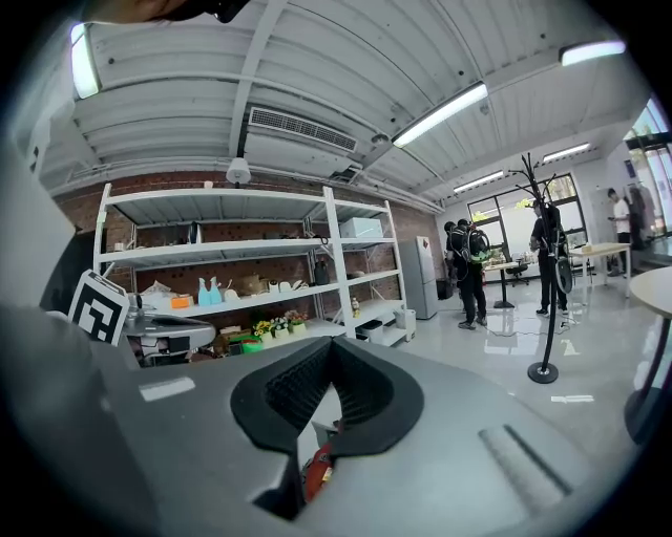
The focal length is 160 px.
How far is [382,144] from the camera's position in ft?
6.076

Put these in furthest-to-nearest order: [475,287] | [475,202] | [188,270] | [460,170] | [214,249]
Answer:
[475,202] > [460,170] > [475,287] > [188,270] > [214,249]

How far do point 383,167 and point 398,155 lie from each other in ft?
1.175

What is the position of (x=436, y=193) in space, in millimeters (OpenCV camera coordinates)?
(2759, -1971, 3722)

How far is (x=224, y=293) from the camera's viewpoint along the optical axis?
3.391 ft

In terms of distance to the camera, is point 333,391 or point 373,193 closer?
point 333,391

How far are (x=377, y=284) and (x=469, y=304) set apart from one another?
1.403 metres

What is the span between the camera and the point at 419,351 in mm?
1580

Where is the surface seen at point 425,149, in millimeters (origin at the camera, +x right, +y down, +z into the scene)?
(1460, -1877, 2036)

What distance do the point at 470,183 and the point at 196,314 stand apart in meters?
4.521

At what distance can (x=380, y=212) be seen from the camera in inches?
76.93

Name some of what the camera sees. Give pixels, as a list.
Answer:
- vacuum (314, 473)

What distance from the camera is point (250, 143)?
4.046 feet

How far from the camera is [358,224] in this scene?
1672 mm

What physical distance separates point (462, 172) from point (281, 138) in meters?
3.322

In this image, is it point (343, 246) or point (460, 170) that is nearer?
point (343, 246)

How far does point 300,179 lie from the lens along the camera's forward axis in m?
2.018

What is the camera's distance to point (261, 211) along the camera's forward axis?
1.446m
